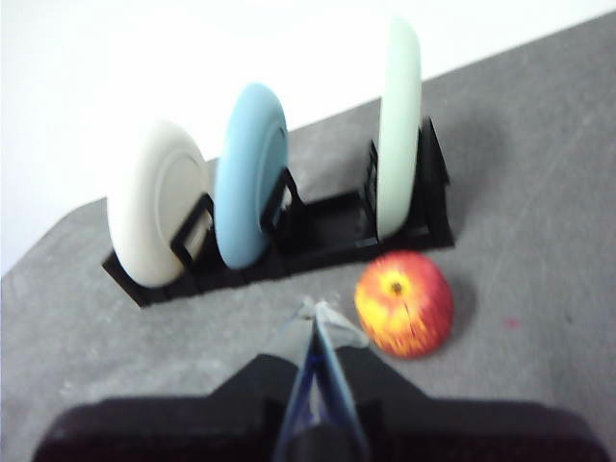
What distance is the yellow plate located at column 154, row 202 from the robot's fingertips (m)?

0.380 meters

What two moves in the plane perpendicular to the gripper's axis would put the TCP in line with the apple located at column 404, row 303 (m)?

0.062 meters to the right, then 0.085 meters down

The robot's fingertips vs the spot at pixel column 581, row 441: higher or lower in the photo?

higher

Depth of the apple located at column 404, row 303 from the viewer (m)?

0.302 meters

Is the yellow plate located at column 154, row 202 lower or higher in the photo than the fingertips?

higher

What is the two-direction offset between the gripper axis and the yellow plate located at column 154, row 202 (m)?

0.172 meters to the left, then 0.069 meters down

